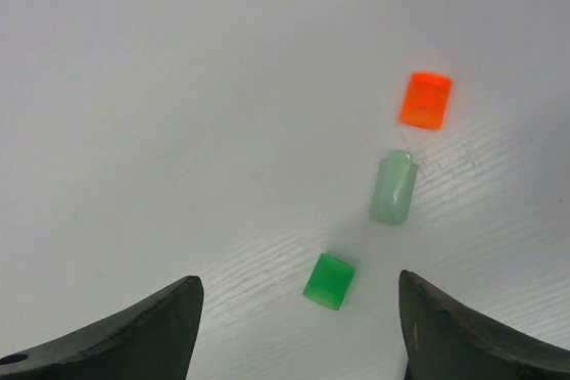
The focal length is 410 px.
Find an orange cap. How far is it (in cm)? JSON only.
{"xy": [428, 90], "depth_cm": 24.7}
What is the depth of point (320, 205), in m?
0.273
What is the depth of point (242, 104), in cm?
28.1
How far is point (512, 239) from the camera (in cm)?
25.1
